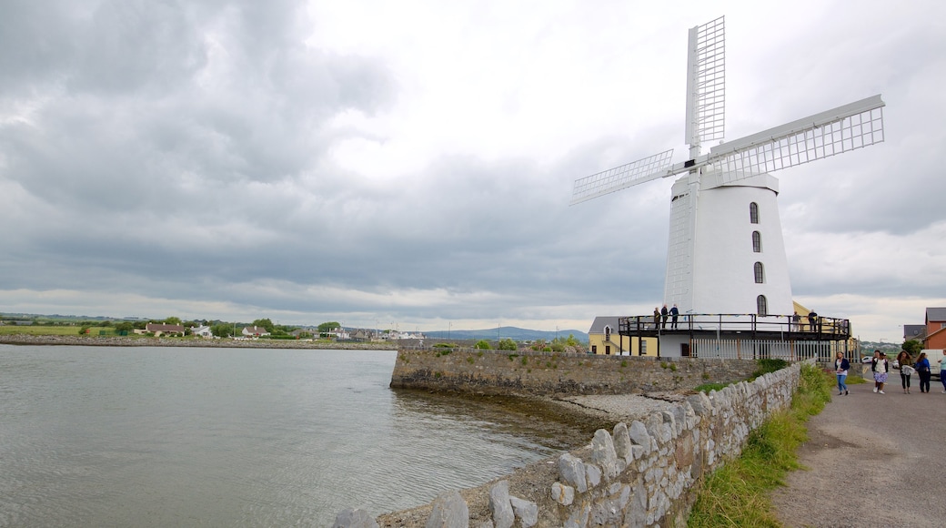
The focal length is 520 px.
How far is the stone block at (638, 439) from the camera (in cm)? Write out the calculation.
Opposite edges: (632, 421), (648, 454)
Real size ≈ 34.8 cm
Size in pixels = √((648 − 632)² + (454 − 421)²) = 37 px
Depth = focal length × real size ÷ size in pixels = 520 × 34.8 ÷ 37 = 489.1 cm
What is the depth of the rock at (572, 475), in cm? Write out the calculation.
Opposite edges: (572, 455), (576, 490)
Real size ≈ 27.5 cm
Size in pixels = √((576 − 572)² + (490 − 455)²) = 35 px
Depth = focal length × real size ÷ size in pixels = 520 × 27.5 ÷ 35 = 408.6 cm
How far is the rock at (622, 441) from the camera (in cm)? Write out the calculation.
Opposite edges: (617, 423), (627, 464)
Real size ≈ 37.6 cm
Size in pixels = √((627 − 617)² + (464 − 423)²) = 42 px
Depth = focal length × real size ÷ size in pixels = 520 × 37.6 ÷ 42 = 465.5 cm
